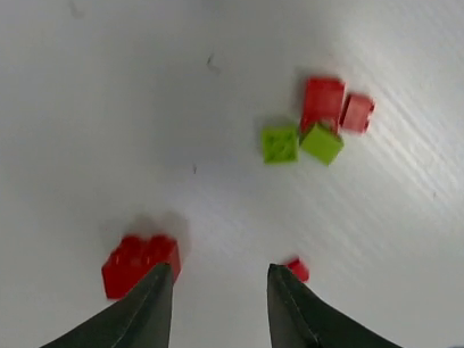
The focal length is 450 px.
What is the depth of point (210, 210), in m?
0.232
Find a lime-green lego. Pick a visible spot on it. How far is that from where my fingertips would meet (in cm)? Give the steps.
Where the fingertips would meet: pixel (219, 272), depth ≈ 14.9 cm
Lime-green lego: pixel (322, 143), depth ≈ 19.7 cm
Forward = object depth - fingertip depth = 19.7 - 14.9 = 4.8 cm
Right of the fingertips ≈ 4.4 cm
Down from the fingertips ≈ -4.9 cm
Total distance = sqrt(forward^2 + right^2 + down^2) = sqrt(4.8^2 + 4.4^2 + (-4.9)^2) = 8.1 cm
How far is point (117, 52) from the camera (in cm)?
20.7
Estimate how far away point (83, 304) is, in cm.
26.6
